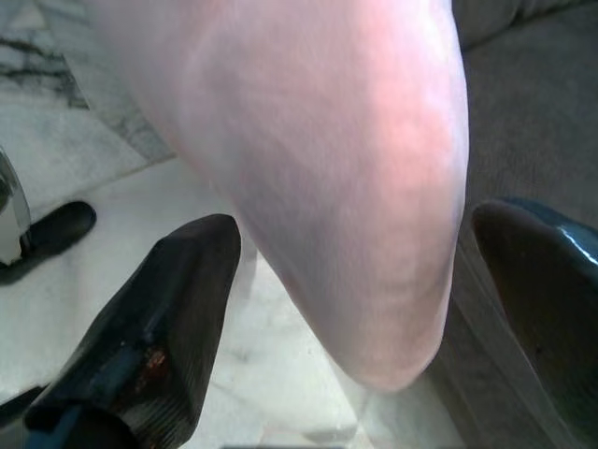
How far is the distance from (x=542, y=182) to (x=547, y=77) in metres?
0.11

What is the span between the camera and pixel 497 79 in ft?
1.24

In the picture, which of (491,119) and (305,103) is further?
(491,119)

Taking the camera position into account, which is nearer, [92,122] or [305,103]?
[305,103]

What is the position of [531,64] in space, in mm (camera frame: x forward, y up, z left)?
(385, 157, -238)

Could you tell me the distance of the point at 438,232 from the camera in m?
0.09

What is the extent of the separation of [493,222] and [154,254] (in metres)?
0.08

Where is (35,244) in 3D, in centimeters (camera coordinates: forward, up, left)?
(60.3, -4.5, 42.9)

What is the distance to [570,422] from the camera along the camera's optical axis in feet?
0.22

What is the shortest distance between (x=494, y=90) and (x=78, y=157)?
668 millimetres

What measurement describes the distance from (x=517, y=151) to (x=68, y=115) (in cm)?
73.4

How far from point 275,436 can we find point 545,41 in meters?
0.68

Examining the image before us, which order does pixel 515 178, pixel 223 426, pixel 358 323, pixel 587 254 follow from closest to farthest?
pixel 587 254 → pixel 358 323 → pixel 515 178 → pixel 223 426

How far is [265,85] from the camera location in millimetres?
81

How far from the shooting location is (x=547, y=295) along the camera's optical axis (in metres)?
0.07

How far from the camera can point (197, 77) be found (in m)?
0.09

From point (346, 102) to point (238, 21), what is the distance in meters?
0.03

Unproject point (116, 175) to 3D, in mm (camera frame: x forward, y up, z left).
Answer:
(689, 76, 338)

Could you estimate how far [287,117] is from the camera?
0.08m

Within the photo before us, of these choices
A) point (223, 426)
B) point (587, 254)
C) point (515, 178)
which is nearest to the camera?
point (587, 254)

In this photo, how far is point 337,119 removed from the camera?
0.08 metres

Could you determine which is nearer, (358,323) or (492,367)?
(358,323)

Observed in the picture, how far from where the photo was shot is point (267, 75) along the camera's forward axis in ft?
0.26
